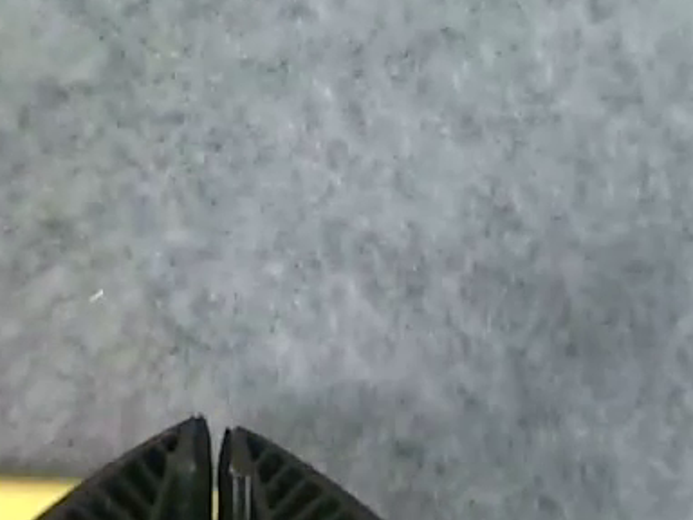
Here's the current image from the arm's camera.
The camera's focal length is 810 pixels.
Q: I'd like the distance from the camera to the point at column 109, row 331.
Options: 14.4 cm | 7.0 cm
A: 14.4 cm
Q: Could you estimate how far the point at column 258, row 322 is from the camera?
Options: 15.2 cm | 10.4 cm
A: 15.2 cm
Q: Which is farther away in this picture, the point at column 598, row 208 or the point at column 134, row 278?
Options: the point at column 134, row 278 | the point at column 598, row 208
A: the point at column 598, row 208
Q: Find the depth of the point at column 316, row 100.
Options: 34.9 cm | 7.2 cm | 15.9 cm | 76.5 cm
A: 15.9 cm
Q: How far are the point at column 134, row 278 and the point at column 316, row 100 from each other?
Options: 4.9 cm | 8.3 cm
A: 4.9 cm
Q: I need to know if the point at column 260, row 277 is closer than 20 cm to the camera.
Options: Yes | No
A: Yes
